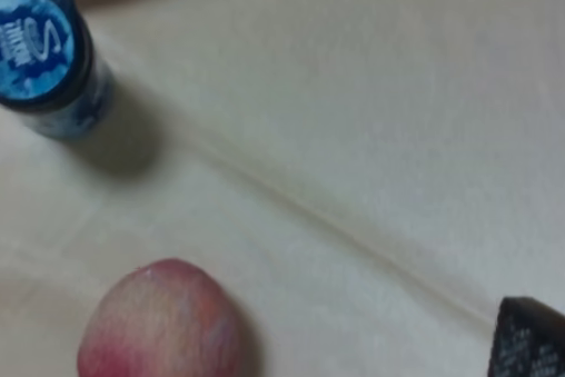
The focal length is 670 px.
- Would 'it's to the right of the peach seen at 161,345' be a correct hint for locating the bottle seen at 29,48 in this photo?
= no
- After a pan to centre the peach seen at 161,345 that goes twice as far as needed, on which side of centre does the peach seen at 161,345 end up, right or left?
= right
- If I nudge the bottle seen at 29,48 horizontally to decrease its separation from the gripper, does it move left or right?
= right
